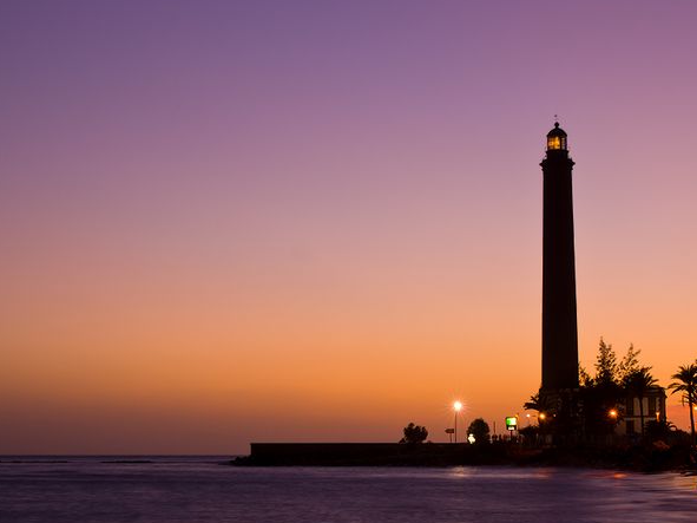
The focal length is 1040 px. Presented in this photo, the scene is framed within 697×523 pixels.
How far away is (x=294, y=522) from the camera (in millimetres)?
47559

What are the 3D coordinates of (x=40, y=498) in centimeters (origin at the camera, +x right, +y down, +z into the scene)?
(-2277, 1756, 7611)

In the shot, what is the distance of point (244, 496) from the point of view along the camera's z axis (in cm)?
7705

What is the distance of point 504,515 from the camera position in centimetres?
4996

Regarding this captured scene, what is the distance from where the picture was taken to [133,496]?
78.6 meters

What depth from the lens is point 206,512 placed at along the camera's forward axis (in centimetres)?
5645

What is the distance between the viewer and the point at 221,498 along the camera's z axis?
73.6 meters

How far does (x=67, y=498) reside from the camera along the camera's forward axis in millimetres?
75707

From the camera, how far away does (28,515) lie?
182 feet

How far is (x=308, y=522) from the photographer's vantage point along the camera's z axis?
4735 centimetres

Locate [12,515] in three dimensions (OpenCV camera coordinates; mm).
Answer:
(-18017, 13603, 55082)

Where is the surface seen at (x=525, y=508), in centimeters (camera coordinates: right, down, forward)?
(942, 1314, 5507)

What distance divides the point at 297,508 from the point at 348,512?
650 centimetres
